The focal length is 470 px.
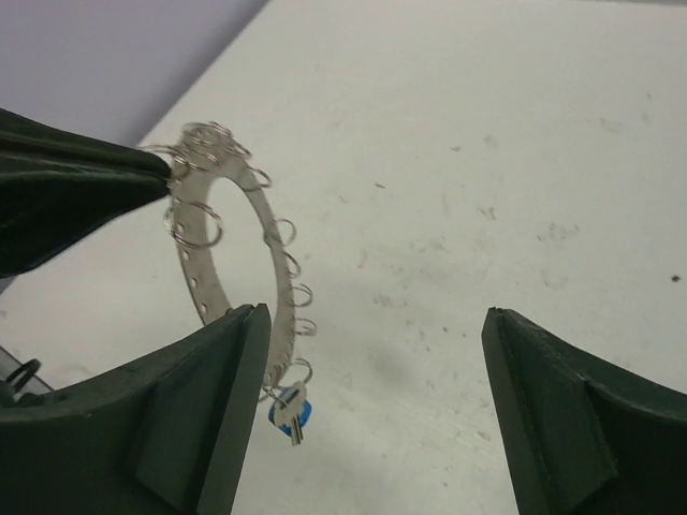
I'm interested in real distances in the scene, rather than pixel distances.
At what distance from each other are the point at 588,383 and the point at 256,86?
0.685m

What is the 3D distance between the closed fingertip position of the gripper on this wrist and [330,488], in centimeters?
26.9

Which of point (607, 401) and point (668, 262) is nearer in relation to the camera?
point (607, 401)

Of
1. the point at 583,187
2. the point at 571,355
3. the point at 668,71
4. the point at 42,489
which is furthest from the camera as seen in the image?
the point at 668,71

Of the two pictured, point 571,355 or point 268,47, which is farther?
point 268,47

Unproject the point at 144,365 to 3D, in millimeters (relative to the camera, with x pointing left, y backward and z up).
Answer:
(40, -98, -22)

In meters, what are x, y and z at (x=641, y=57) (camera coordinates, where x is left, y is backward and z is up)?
(-0.333, -0.488, 0.224)

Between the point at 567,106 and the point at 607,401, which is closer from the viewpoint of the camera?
the point at 607,401

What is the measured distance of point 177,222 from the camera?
201 mm

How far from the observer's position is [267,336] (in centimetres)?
15.9

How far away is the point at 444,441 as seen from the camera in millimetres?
352

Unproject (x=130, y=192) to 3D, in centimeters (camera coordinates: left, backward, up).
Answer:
(8.4, -19.2, 2.6)

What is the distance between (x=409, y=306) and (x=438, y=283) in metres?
0.034

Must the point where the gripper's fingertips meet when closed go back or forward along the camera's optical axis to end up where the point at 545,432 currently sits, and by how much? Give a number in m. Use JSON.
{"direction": "back", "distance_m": 0.057}

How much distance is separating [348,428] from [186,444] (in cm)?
31.0

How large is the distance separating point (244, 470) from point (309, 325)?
0.134 metres

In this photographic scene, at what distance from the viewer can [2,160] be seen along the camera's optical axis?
0.171 m

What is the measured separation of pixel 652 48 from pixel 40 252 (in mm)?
600

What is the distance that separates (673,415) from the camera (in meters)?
0.057

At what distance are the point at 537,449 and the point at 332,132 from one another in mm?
525

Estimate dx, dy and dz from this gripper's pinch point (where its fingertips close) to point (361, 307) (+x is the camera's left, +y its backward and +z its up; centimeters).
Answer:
(-0.7, -28.9, -2.9)

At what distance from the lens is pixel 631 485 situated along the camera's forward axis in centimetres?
6.1

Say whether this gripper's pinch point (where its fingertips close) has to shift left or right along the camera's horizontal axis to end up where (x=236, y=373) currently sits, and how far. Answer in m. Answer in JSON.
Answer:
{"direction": "left", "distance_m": 0.037}

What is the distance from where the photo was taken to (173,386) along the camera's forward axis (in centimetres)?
8.8

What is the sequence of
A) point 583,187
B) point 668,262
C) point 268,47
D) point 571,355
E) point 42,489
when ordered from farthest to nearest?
point 268,47 → point 583,187 → point 668,262 → point 571,355 → point 42,489

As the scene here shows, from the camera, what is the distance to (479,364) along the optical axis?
0.374 m

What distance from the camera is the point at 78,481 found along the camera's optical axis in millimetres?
61
